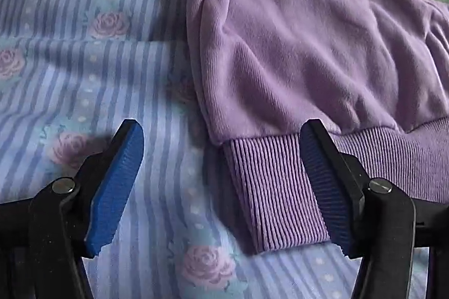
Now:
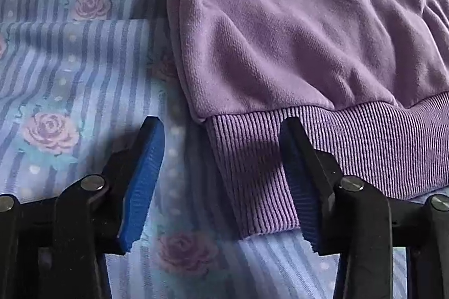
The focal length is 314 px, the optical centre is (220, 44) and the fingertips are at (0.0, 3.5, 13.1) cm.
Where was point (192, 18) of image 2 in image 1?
[213, 45]
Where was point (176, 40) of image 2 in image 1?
[196, 64]
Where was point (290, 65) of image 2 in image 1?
[301, 90]
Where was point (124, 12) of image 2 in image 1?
[143, 32]
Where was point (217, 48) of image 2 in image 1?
[235, 74]
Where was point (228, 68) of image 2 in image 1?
[244, 93]
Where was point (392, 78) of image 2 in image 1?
[394, 103]
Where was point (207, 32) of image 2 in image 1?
[226, 59]
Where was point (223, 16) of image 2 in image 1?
[241, 42]
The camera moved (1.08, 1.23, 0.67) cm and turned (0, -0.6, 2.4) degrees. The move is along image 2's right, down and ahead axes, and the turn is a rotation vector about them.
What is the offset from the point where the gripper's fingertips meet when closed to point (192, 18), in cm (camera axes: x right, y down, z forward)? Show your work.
In image 1: (213, 45)
Lens distortion: small
Without the rotation = (213, 45) rotated by (0, 0.6, -2.4) degrees = (216, 45)
Parallax in y = 45 − 18 = 27 px
Pixels from centre = 45 − 44 = 1 px
Depth = (focal length × move down − pixels from centre × move ahead) / parallax = (314 × 1.23 − 1 × 0.67) / 27 = (386.22 − 0.67) / 27 = 385.55 / 27 = 14.3 cm
Right of the camera = (x − centre x) × depth / focal length = (192 − 220) × 14.3 / 314 = -1.3 cm
Down from the camera = (y − centre y) × depth / focal length = (18 − 44) × 14.3 / 314 = -1.2 cm
From the fingertips = (right, down, depth) − fingertips = (-1.3, -1.2, 14.3) − (0.0, 3.5, 13.1) = (-1.3, -4.7, 1.2) cm
Would the fingertips close on that exact spot? no
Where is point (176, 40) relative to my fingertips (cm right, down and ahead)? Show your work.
In image 1: (196, 64)
Lens distortion: small
Without the rotation = (196, 64) rotated by (0, 0.6, -2.4) degrees = (200, 65)
Parallax in y = 65 − 40 = 25 px
Pixels from centre = 65 − 44 = 21 px
Depth = (focal length × move down − pixels from centre × move ahead) / parallax = (314 × 1.23 − 21 × 0.67) / 25 = (386.22 − 14.07) / 25 = 372.15 / 25 = 14.9 cm
Right of the camera = (x − centre x) × depth / focal length = (176 − 220) × 14.9 / 314 = -2.1 cm
Down from the camera = (y − centre y) × depth / focal length = (40 − 44) × 14.9 / 314 = -0.2 cm
From the fingertips = (right, down, depth) − fingertips = (-2.1, -0.2, 14.9) − (0.0, 3.5, 13.1) = (-2.1, -3.7, 1.8) cm
Would the fingertips close on that exact spot? no
